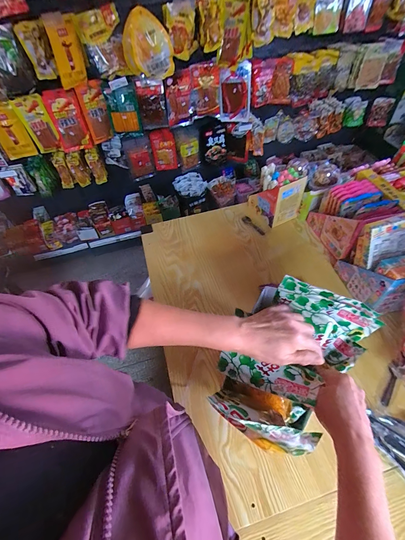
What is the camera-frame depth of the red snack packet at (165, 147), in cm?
174.9
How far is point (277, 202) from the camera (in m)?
0.80
